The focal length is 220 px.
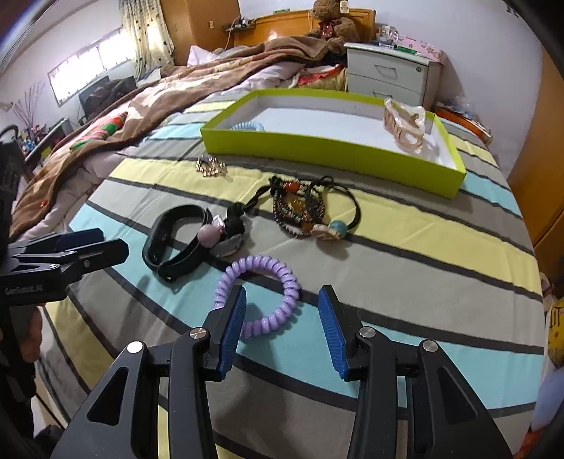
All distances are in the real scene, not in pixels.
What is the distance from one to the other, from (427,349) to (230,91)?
29.49 inches

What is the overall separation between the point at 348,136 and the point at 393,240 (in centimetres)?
14.7

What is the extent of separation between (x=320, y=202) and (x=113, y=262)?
162 millimetres

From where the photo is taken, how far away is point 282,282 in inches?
5.29

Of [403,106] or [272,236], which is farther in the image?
[403,106]

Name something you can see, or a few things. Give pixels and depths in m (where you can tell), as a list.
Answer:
- green box (317, 148): 0.181 m
- blue coil (246, 126)
- gold chain (211, 165)
- black band (176, 240)
- purple coil tie (261, 296)

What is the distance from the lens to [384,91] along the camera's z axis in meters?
0.73

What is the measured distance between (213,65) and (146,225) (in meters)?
1.41

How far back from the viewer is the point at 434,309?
0.357ft

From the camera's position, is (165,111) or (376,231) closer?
(376,231)

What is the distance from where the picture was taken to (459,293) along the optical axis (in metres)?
0.11

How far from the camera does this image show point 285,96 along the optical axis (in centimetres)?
28.2

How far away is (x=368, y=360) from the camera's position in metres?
0.06

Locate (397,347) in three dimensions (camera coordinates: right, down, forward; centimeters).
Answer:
(4.7, 4.4, 7.0)

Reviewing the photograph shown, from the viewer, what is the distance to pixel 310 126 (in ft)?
0.81

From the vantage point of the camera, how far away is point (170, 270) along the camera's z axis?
0.14 m

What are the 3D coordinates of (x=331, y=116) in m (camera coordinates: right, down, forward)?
(0.070, -0.168, 0.264)
